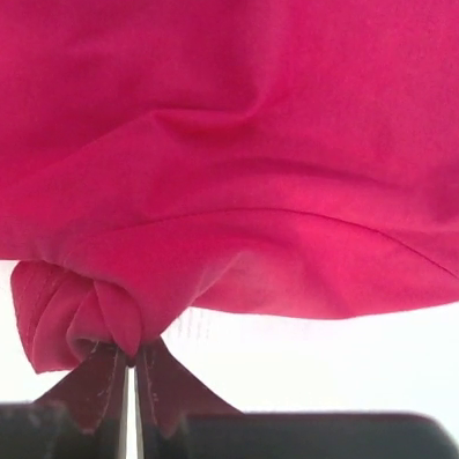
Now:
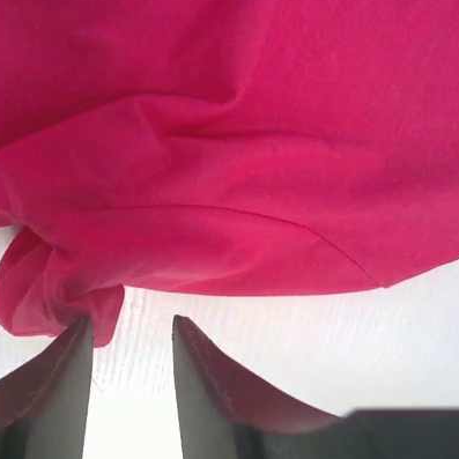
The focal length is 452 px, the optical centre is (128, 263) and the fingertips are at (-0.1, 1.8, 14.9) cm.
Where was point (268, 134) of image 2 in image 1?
[301, 139]
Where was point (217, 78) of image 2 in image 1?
[234, 80]
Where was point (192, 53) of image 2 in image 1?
[203, 57]
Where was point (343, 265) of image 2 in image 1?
[429, 273]
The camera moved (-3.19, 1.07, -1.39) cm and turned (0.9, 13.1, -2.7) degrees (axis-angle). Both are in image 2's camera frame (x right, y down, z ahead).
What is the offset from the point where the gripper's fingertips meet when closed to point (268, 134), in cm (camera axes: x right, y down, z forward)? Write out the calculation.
Match in image 1: (301, 139)
Lens distortion: small
Without the rotation = (301, 139) rotated by (-0.9, -13.1, 2.7) degrees = (195, 159)
Parallax in x = 195 - 268 = -73 px
Pixels from centre = 195 - 128 = 67 px
Depth = (focal length × move right - pixels from centre × move ahead) / parallax = (452 × (-3.19) - 67 × (-1.39)) / (-73) = (-1441.88 - (-93.13)) / (-73) = -1348.75 / (-73) = 18.5 cm
Right of the camera = (x - centre x) × depth / focal length = (268 - 128) × 18.5 / 452 = 5.7 cm
Down from the camera = (y - centre y) × depth / focal length = (134 - 263) × 18.5 / 452 = -5.3 cm
Offset = (right, down, depth) - fingertips = (5.7, -5.3, 18.5) - (-0.1, 1.8, 14.9) = (5.8, -7.1, 3.6) cm
If I closed now, would that point be between the fingertips? no
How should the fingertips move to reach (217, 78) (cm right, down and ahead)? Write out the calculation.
Match in image 1: (234, 80)
Lens distortion: small
Without the rotation = (234, 80) rotated by (-0.9, -13.1, 2.7) degrees = (136, 96)
Parallax in x = 136 - 217 = -81 px
Pixels from centre = 136 - 128 = 8 px
Depth = (focal length × move right - pixels from centre × move ahead) / parallax = (452 × (-3.19) - 8 × (-1.39)) / (-81) = (-1441.88 - (-11.12)) / (-81) = -1430.76 / (-81) = 17.7 cm
Right of the camera = (x - centre x) × depth / focal length = (217 - 128) × 17.7 / 452 = 3.5 cm
Down from the camera = (y - centre y) × depth / focal length = (78 - 263) × 17.7 / 452 = -7.2 cm
Offset = (right, down, depth) - fingertips = (3.5, -7.2, 17.7) - (-0.1, 1.8, 14.9) = (3.6, -9.0, 2.8) cm
If I closed now, would that point be between the fingertips? no
